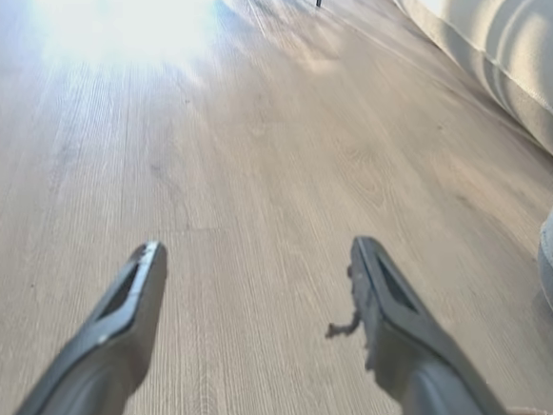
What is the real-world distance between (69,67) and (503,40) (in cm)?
101.1

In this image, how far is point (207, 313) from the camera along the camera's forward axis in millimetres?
630

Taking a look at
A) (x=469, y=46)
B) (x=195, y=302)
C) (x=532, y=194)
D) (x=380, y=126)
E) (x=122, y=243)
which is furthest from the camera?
(x=469, y=46)

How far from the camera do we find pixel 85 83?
1052 millimetres

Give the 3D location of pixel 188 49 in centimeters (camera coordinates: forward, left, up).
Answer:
(122.0, 23.5, 42.3)

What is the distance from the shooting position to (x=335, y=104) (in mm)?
1082

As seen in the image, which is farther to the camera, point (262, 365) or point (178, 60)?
point (178, 60)

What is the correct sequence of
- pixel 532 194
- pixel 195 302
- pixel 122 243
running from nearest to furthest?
1. pixel 195 302
2. pixel 122 243
3. pixel 532 194

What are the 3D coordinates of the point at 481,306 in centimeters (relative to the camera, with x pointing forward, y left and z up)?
(67.6, -29.5, -14.3)

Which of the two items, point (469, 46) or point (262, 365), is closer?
point (262, 365)

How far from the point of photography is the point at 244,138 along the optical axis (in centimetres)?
94.7

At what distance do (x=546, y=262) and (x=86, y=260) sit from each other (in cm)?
63.4

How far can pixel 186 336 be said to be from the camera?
601mm

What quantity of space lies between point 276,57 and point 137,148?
1.756ft

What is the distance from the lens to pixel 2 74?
1.044m

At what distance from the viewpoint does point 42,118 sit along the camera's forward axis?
934 millimetres

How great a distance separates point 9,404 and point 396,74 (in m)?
1.105

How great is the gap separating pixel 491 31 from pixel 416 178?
0.450 meters

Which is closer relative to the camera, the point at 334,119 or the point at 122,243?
the point at 122,243

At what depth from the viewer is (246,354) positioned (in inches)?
23.21

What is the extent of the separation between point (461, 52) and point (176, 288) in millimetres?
969

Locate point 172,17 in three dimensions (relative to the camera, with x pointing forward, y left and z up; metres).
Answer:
(1.375, 0.315, 0.577)

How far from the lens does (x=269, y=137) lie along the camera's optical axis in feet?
3.132
